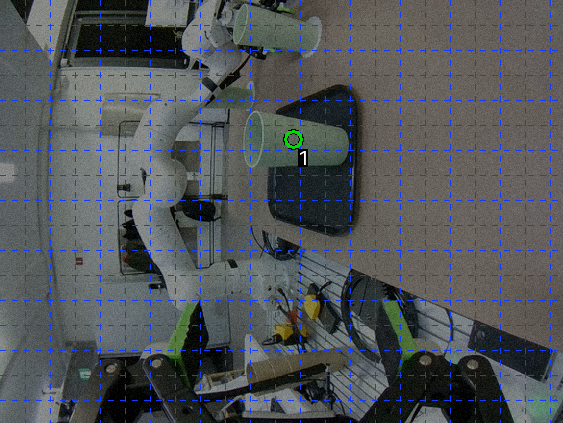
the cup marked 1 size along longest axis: 174mm.
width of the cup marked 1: 76mm.
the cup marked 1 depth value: 460mm.
